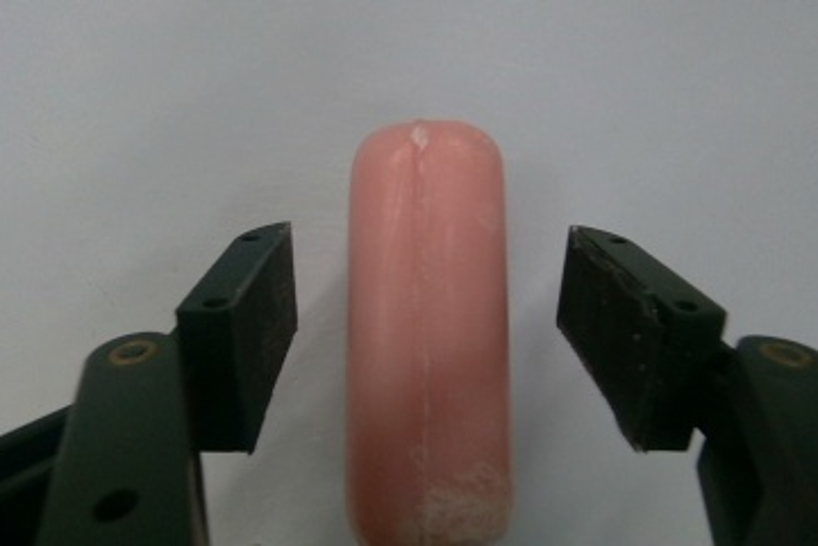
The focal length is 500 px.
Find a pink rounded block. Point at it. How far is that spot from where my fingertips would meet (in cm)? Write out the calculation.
Where the fingertips would meet: at (419, 251), depth ≈ 10.8 cm
Pink rounded block: at (428, 453), depth ≈ 8.5 cm
Forward = object depth - fingertip depth = 8.5 - 10.8 = -2.3 cm
Right of the fingertips ≈ 0.1 cm
Down from the fingertips ≈ 3.6 cm
Straight-line distance = sqrt(forward^2 + right^2 + down^2) = sqrt((-2.3)^2 + 0.1^2 + 3.6^2) = 4.3 cm
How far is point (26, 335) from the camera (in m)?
0.134
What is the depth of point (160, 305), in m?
0.137
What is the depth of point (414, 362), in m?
0.087
